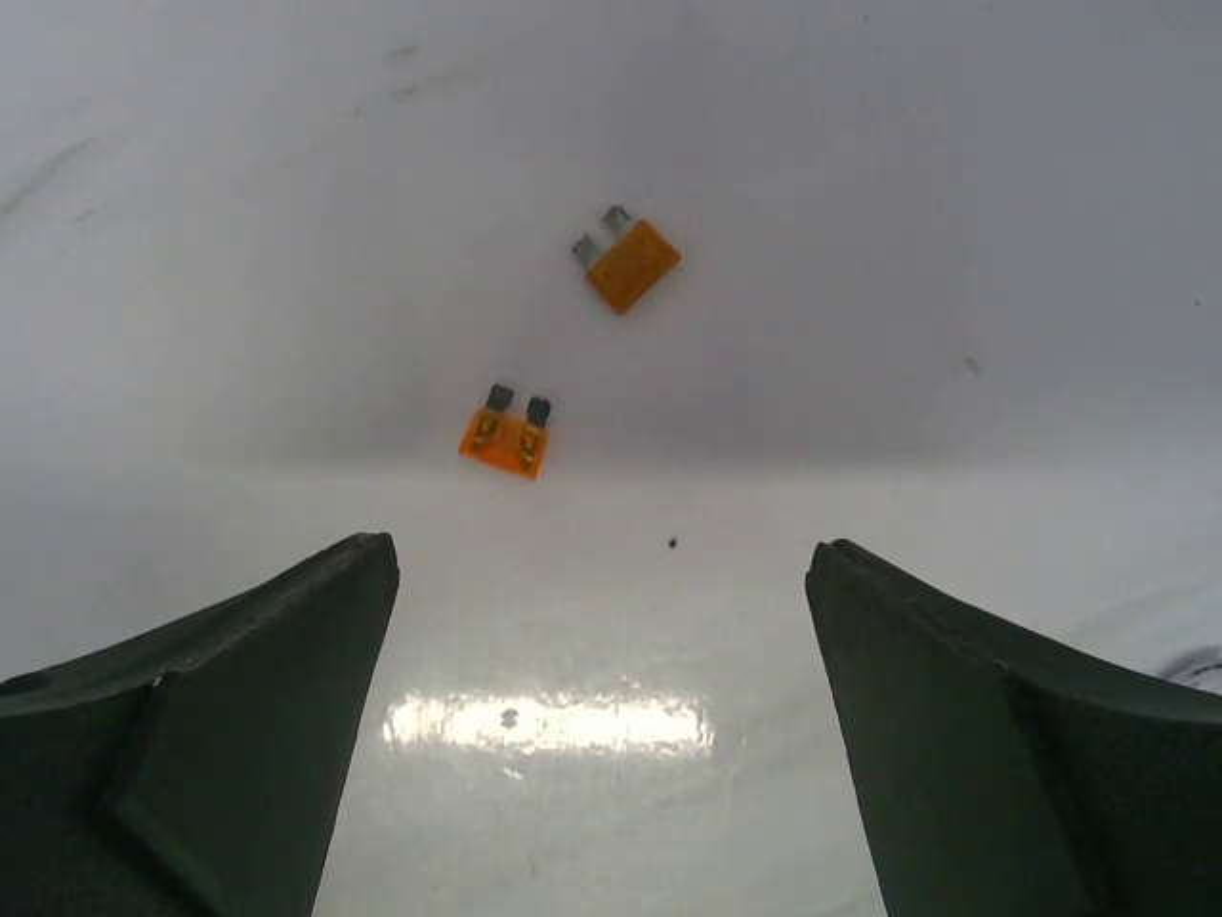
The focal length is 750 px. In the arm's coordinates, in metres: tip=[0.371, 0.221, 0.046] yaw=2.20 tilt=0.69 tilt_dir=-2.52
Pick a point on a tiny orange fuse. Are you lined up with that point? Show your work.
Tiny orange fuse: pixel (638, 258)
Spot straight below the gripper: (593, 514)
Error right in the image ≈ 0.011 m
Error up in the image ≈ 0.059 m
Image right, in the arm's axes = (cos(yaw), sin(yaw)) = (cos(2.20), sin(2.20)) = (-0.589, 0.808)
Image up, in the arm's axes = (-sin(yaw), cos(yaw)) = (-0.808, -0.589)
Move = error right × image right + error up × image up = 0.011 × (-0.589, 0.808) + 0.059 × (-0.808, -0.589) = (-0.054, -0.026) m
Target = tip + move = (0.371, 0.221) + (-0.054, -0.026) = (0.317, 0.195) m
Length of the move = √((-0.054)² + (-0.026)²) = 0.060 m
Lined up (within 0.02 m)? 0.060 ≥ 0.02, so no
